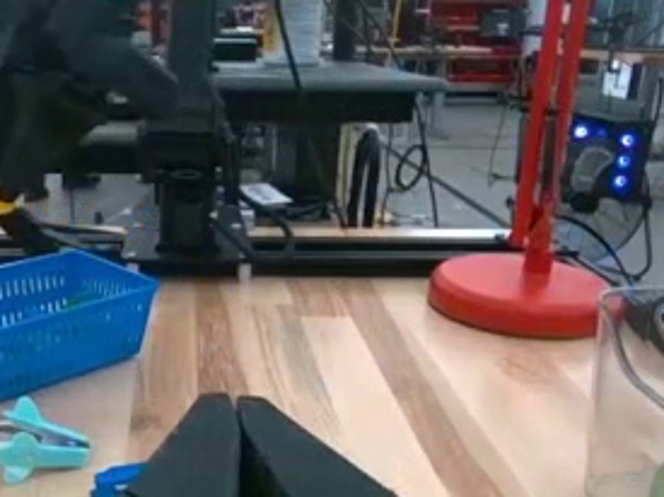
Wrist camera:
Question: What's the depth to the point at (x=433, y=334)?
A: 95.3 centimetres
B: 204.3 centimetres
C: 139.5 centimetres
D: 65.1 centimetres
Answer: D

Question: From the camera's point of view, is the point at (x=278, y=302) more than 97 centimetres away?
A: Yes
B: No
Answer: B

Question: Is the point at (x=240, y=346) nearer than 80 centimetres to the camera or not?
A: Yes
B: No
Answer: A

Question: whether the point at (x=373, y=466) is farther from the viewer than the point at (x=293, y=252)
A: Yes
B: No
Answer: B

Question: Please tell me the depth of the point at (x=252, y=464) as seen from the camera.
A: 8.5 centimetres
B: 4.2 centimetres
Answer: A

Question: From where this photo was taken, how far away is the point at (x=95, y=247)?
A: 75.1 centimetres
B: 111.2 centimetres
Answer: A

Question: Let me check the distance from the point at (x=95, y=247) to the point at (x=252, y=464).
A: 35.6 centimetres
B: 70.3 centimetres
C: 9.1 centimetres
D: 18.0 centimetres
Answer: B

